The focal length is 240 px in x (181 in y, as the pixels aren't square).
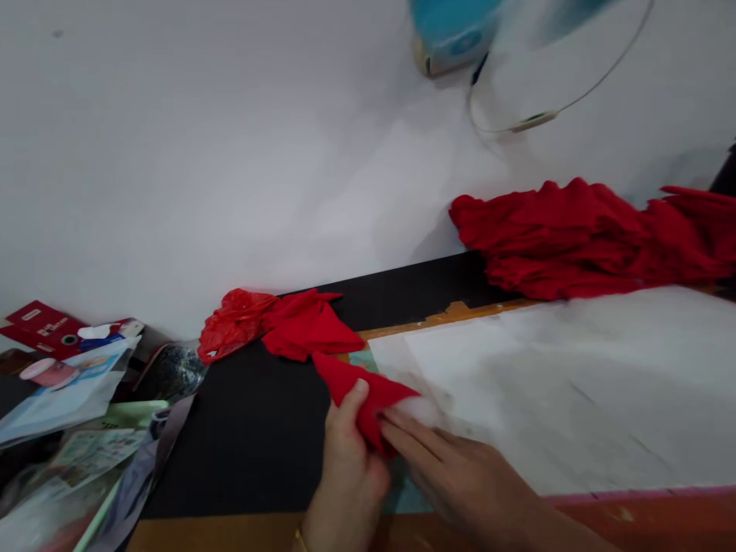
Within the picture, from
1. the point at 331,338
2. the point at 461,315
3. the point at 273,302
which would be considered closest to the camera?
the point at 331,338

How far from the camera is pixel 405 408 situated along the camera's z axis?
9.89 inches

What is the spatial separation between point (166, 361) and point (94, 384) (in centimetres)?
24.2

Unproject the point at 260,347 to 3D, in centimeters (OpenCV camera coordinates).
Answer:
(-24.4, 21.8, 50.7)

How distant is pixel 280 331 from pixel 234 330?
6.43 inches

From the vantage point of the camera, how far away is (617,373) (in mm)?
375

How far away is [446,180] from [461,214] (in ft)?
0.334

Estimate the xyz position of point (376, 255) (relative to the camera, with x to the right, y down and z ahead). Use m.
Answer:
(0.018, -0.071, 0.670)

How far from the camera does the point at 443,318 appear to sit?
517 mm

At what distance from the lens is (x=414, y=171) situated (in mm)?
538

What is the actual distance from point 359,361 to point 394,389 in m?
0.184

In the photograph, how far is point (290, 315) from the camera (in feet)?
1.670

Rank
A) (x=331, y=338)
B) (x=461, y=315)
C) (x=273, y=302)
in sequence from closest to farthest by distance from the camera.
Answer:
(x=331, y=338), (x=461, y=315), (x=273, y=302)

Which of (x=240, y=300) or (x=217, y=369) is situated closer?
(x=217, y=369)

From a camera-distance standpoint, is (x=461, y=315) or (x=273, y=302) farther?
(x=273, y=302)

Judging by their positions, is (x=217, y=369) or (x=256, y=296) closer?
(x=217, y=369)

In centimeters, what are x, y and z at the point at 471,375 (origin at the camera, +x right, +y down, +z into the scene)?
(14.8, 19.8, 40.2)

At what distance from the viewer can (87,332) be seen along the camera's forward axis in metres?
0.574

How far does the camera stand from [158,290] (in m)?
1.611

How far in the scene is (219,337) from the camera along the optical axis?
0.543 metres

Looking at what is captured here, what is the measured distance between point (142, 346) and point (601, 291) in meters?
1.274

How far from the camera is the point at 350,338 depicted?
0.470m

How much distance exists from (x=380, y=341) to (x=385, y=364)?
0.058 meters
